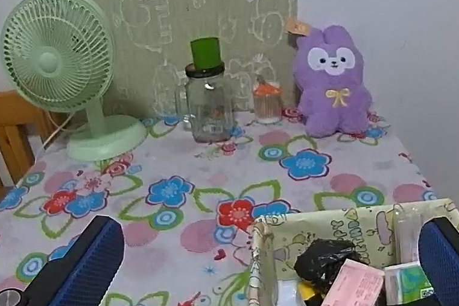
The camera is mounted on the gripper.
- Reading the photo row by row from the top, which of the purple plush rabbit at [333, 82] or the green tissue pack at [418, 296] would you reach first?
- the purple plush rabbit
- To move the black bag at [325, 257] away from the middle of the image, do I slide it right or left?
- right
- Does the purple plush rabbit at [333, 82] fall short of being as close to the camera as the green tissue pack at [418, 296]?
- yes
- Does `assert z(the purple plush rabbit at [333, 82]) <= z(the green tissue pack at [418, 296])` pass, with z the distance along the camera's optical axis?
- no
